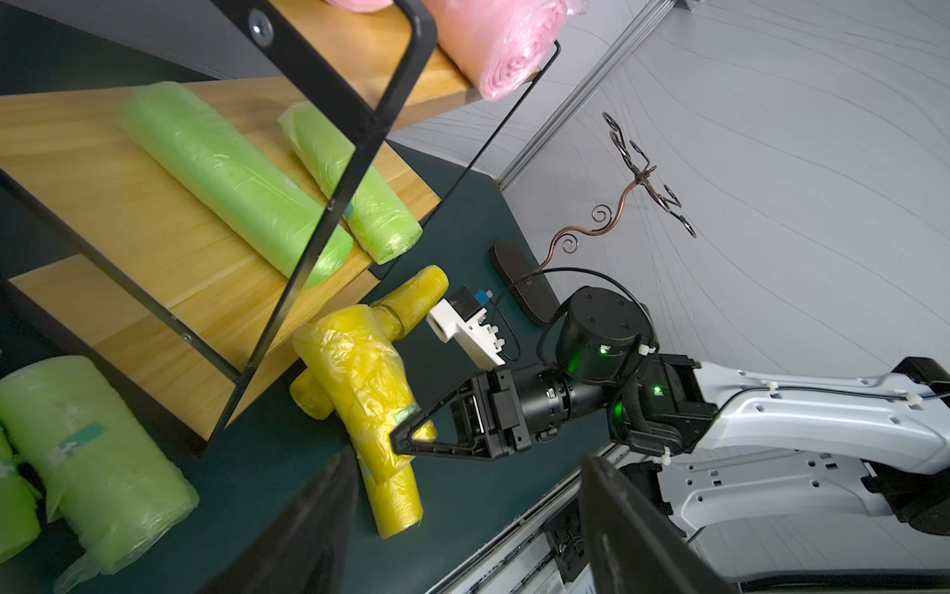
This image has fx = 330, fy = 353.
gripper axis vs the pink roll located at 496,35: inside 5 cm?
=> no
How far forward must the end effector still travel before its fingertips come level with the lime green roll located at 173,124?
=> about 15.7 cm
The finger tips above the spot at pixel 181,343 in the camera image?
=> no
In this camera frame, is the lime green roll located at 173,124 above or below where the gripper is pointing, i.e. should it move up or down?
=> up
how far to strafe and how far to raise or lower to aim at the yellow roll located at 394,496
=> 7.4 cm left and 22.9 cm down
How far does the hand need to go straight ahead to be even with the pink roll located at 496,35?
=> about 9.6 cm
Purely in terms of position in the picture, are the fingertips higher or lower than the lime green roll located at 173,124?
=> lower
